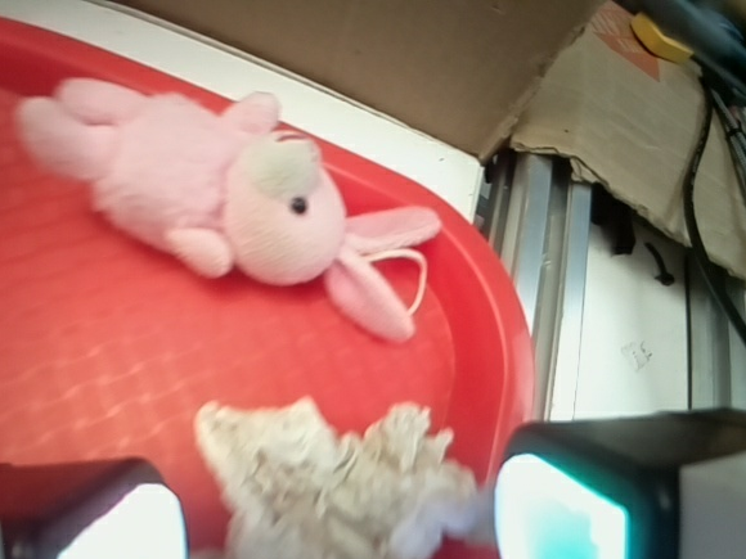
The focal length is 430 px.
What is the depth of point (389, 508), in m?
0.094
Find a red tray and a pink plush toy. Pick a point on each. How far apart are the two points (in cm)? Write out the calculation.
Red tray: pixel (91, 346), depth ~ 11.0 cm
Pink plush toy: pixel (224, 192), depth ~ 10.5 cm
Offset across the image ~ 5.4 cm
Depth offset = 11.0 - 10.5 = 0.5 cm
Distance = sqrt(offset across the image**2 + depth offset**2) = sqrt(5.4**2 + 0.5**2) = 5.4 cm
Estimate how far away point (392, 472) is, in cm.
9.7
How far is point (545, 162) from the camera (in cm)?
16.6
